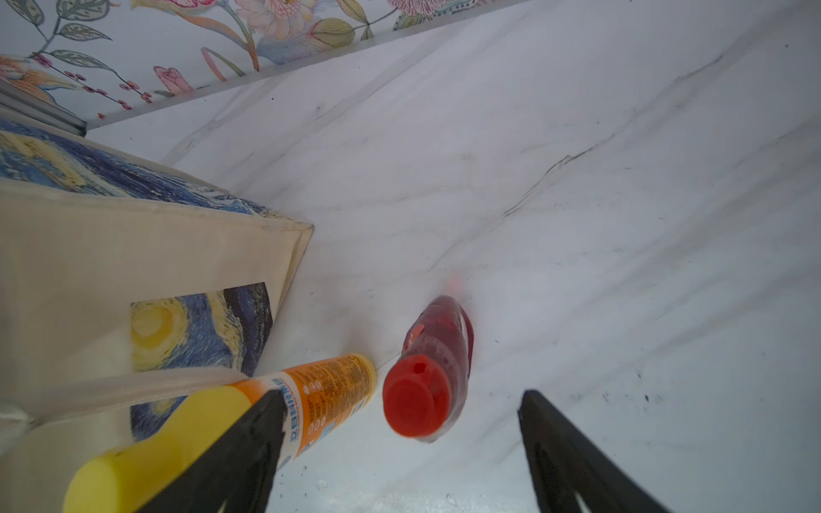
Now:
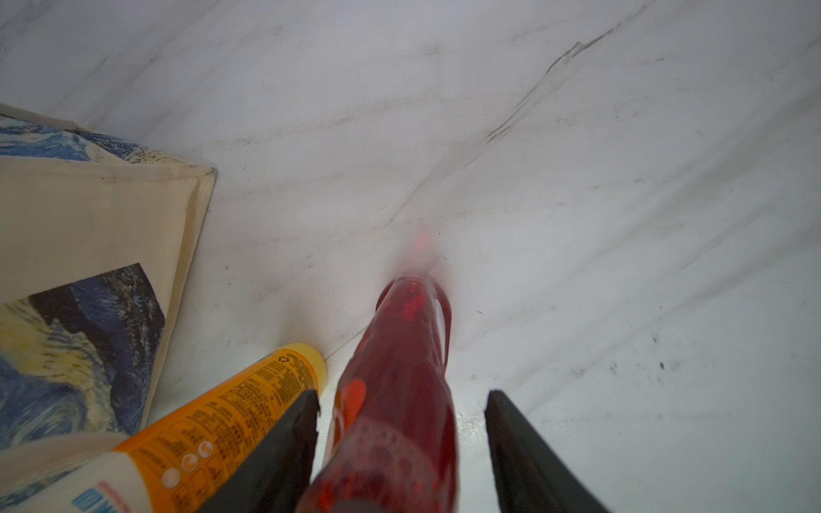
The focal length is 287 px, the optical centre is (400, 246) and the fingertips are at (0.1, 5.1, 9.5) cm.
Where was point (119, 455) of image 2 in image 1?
[282, 372]
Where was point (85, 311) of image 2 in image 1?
[241, 306]
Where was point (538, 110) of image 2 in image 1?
[540, 197]
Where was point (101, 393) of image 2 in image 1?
[239, 361]
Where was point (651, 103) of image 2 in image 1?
[623, 196]
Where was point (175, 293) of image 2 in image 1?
[278, 307]
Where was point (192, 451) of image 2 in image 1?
[312, 382]
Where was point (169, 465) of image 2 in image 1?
[305, 384]
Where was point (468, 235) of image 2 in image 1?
[489, 282]
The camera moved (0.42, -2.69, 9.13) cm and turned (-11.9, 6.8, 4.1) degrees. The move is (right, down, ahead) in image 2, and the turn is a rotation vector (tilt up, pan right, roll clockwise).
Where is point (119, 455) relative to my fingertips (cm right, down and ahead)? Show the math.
In image 1: (282, 372)
Lens distortion: small
Corrected for the turn = (282, 372) rotated by (11.9, -6.8, -4.1) degrees = (257, 320)
Shift in x = 257 - 119 = 138 px
Pixels from centre = 257 - 400 = -143 px
Depth = (focal length * move right - pixels from centre * move ahead) / shift = (287 * 0.42 - (-143) * 9.13) / 138 = (120.54 - (-1305.59)) / 138 = 1426.13 / 138 = 10.3 cm
Right of the camera ≈ -10.1 cm
Down from the camera ≈ 7.0 cm
Offset = (right, down, depth) - fingertips = (-10.1, 7.0, 10.3) - (0.1, 5.1, 9.5) = (-10.2, 1.9, 0.8) cm
If I closed now, would that point be between the fingertips? no
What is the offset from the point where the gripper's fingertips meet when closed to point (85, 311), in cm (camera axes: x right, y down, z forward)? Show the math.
In image 1: (241, 306)
Lens distortion: small
Corrected for the turn = (241, 306) rotated by (11.9, -6.8, -4.1) degrees = (201, 261)
Shift in x = 201 - 85 = 116 px
Pixels from centre = 201 - 400 = -199 px
Depth = (focal length * move right - pixels from centre * move ahead) / shift = (287 * 0.42 - (-199) * 9.13) / 116 = (120.54 - (-1816.87)) / 116 = 1937.41 / 116 = 16.7 cm
Right of the camera ≈ -18.4 cm
Down from the camera ≈ 3.6 cm
Offset = (right, down, depth) - fingertips = (-18.4, 3.6, 16.7) - (0.1, 5.1, 9.5) = (-18.5, -1.5, 7.2) cm
If I closed now, would that point be between the fingertips? no
